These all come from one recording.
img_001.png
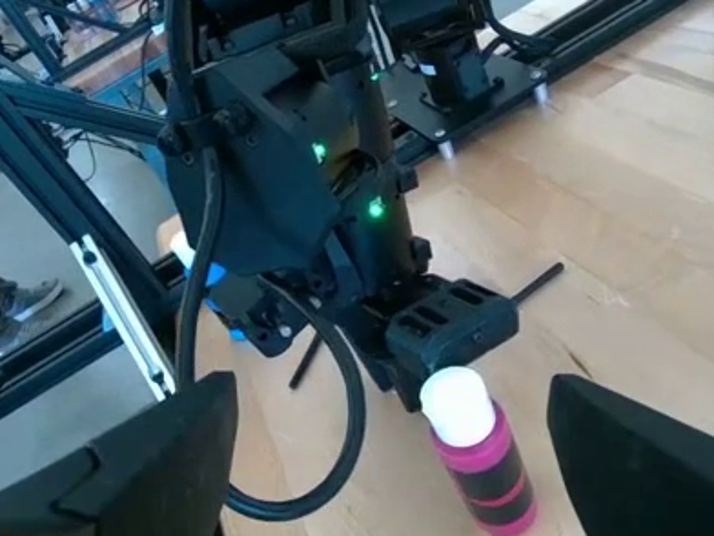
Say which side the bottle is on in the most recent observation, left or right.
right
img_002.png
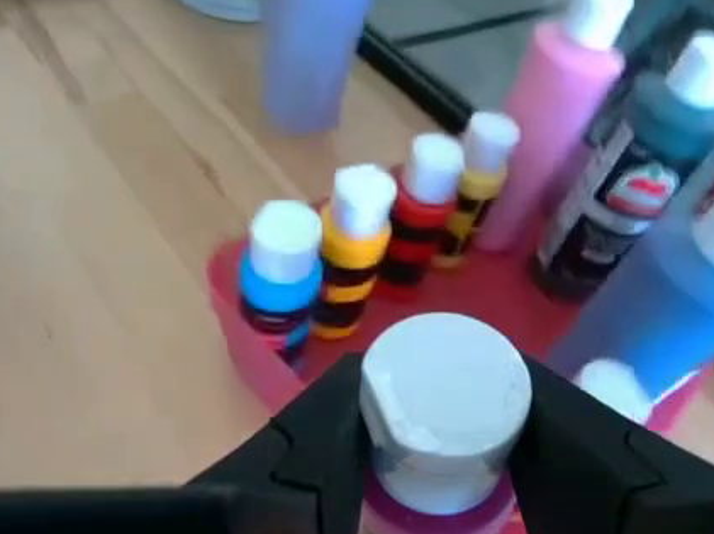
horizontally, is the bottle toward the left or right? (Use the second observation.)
right
